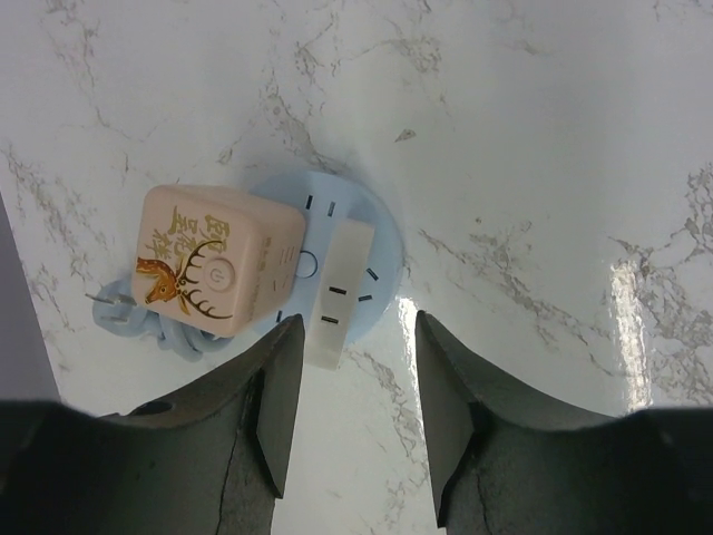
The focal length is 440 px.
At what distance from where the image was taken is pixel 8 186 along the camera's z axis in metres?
0.31

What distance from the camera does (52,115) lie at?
0.955 feet

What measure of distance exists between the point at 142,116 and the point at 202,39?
62mm

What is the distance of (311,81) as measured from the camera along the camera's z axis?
25.1 cm

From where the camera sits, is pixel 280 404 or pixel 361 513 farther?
pixel 361 513

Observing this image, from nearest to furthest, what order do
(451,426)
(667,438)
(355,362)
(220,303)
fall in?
(667,438)
(451,426)
(220,303)
(355,362)

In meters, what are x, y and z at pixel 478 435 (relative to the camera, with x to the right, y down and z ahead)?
(0.019, 0.027, 0.070)

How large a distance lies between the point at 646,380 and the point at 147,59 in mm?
350

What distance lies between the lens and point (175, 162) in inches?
10.90

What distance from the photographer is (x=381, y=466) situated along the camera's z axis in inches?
11.02

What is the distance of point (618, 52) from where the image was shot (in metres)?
0.22

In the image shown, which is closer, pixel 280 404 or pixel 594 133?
pixel 280 404

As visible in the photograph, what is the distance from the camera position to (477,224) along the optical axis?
244 mm

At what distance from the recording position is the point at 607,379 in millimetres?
242

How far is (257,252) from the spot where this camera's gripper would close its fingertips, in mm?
58

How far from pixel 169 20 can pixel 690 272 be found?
1.077 ft

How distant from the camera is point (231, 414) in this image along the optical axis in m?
0.07

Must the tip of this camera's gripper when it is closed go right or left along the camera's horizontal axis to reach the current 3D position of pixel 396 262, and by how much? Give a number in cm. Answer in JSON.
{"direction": "right", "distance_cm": 2.0}

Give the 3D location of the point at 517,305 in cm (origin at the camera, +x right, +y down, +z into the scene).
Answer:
(8.7, 2.1, 24.6)

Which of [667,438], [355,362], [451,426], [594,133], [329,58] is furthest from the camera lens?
[355,362]

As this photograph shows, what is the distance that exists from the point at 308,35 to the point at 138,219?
16.0 centimetres

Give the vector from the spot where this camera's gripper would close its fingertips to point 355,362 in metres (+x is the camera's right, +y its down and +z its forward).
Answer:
(-0.003, 0.040, 0.123)

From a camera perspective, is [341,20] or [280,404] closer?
[280,404]

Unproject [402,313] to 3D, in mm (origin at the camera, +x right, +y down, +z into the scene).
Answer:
(24, 27, 261)

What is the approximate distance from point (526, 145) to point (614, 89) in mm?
49

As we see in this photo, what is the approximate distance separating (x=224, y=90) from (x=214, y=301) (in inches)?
5.76

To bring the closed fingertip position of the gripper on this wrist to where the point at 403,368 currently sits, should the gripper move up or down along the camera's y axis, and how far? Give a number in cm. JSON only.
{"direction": "down", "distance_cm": 4.2}
